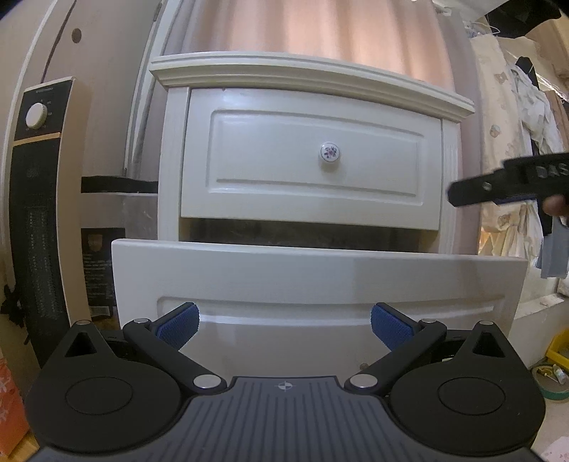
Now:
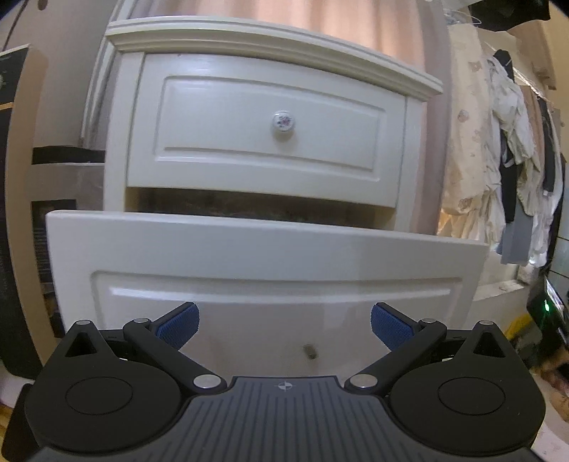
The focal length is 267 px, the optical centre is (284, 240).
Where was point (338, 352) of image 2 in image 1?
hidden
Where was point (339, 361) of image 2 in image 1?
hidden
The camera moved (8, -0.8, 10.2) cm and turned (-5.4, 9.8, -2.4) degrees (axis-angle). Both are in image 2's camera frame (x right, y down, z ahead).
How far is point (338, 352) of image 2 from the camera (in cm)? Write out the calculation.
In image 1: hidden, so can't triangulate
Depth by eye ≈ 20.5 cm
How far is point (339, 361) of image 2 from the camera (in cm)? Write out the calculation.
In image 1: hidden, so can't triangulate
Depth by eye ≈ 20.8 cm
